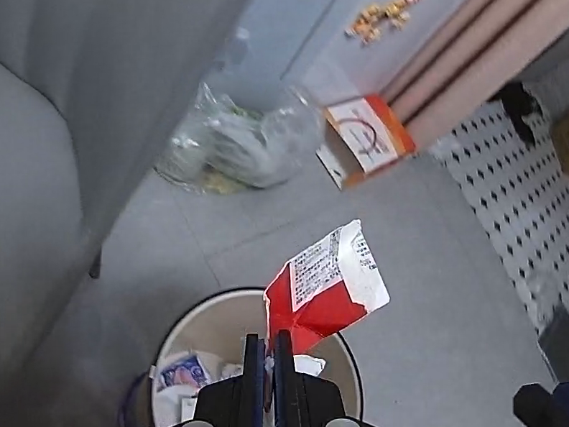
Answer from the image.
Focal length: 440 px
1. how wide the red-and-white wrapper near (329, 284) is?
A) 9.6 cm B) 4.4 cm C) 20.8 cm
B)
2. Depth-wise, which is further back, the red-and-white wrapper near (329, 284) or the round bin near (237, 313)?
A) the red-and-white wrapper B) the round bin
B)
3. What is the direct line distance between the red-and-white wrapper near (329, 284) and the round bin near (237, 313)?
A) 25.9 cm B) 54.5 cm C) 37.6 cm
C)
